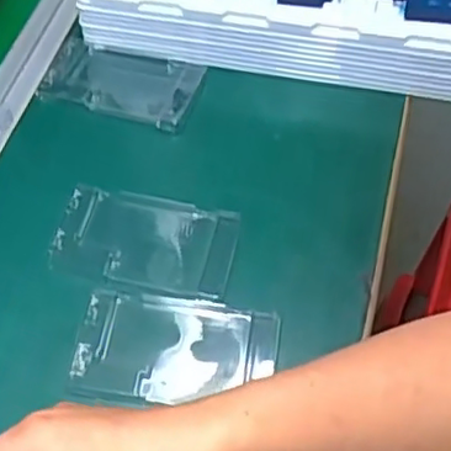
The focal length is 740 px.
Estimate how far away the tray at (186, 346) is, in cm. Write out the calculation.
Edge pixels: (77, 340), (275, 366)
True size: about 13.0 cm
Size in pixels = sqrt((275 - 77)^2 + (366 - 340)^2) = 200 px
Distance from the camera = focal length * true size / size in pixels = 740 * 13.0 / 200 = 48.1 cm
